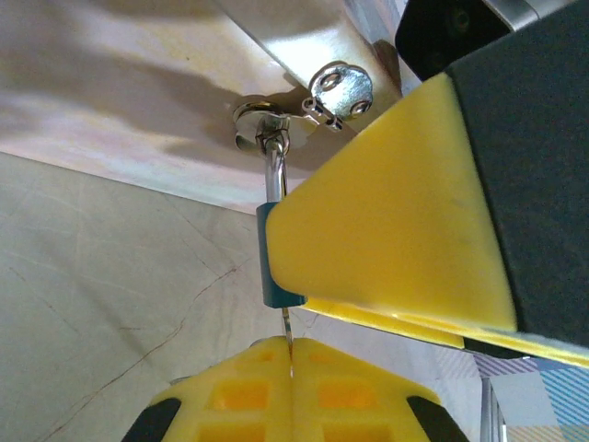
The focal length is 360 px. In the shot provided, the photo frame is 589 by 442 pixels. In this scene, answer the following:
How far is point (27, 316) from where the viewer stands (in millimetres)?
84

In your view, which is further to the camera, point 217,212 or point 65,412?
point 217,212

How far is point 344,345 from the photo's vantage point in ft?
0.69

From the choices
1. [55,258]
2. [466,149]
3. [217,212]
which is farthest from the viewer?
[217,212]

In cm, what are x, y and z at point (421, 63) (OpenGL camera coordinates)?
(5.0, 6.0, -13.4)

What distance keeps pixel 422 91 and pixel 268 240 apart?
4.4 cm

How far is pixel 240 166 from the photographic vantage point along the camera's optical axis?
118mm

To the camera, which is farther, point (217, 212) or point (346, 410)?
point (217, 212)

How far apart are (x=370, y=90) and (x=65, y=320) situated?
95 mm

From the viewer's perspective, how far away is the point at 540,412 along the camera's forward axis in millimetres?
580

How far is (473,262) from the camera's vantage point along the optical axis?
0.152 ft

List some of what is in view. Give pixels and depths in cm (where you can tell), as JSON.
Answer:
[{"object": "key", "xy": [289, 333]}, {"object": "padlock", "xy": [264, 124], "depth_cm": 9.3}]

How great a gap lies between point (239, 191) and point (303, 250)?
75 mm

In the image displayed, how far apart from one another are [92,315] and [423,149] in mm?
92

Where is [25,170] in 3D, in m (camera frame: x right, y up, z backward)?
(-0.069, 0.013, -0.093)

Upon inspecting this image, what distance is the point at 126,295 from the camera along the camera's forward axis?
0.349 ft

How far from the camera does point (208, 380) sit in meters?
0.07

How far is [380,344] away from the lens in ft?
0.84
